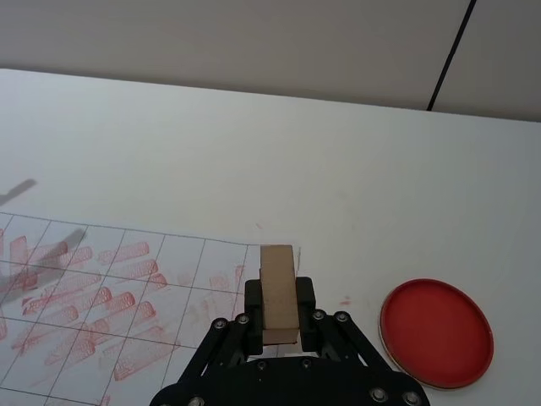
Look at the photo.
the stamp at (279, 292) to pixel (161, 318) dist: 11.1 cm
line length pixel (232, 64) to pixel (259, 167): 14.5 cm
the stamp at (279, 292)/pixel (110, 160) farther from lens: pixel (110, 160)
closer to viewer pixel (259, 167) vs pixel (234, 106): pixel (259, 167)
